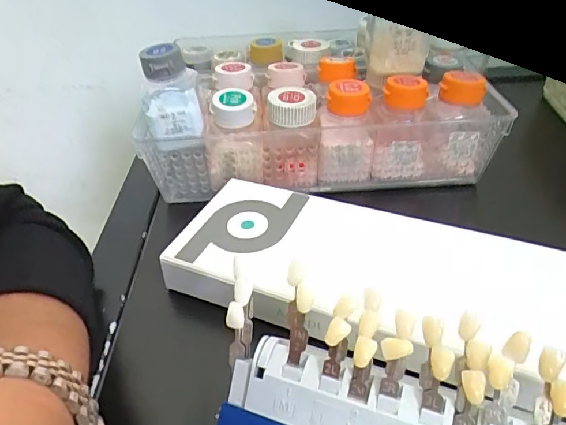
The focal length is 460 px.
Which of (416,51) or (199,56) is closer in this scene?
(416,51)

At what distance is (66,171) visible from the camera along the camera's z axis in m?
0.626

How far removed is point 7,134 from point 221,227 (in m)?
0.472

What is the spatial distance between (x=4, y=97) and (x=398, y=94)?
501 mm

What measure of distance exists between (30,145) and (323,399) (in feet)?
1.898

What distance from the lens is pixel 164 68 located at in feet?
1.028

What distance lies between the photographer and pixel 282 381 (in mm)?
184

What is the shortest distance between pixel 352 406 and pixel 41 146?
58.0 centimetres

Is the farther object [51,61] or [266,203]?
[51,61]

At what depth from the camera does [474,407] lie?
0.163 m

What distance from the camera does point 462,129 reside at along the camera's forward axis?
12.73 inches

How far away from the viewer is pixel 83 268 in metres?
0.266

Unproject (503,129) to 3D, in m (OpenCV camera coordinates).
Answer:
(0.153, -0.058, 0.318)

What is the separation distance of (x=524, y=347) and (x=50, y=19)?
1.704 ft

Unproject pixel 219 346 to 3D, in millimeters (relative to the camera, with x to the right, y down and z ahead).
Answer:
(-41, 86, 295)

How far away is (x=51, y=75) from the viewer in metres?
0.551

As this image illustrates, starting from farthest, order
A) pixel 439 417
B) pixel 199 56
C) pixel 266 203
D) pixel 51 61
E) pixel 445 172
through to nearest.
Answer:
pixel 51 61 > pixel 199 56 > pixel 445 172 > pixel 266 203 > pixel 439 417

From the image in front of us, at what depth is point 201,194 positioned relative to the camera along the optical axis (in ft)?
1.112

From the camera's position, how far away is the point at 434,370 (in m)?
0.166

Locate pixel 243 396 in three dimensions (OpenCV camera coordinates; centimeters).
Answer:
(-1.6, 7.6, 19.0)

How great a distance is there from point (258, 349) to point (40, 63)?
0.498 metres

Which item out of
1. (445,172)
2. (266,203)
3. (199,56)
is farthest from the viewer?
(199,56)

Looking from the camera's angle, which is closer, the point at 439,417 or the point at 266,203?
the point at 439,417
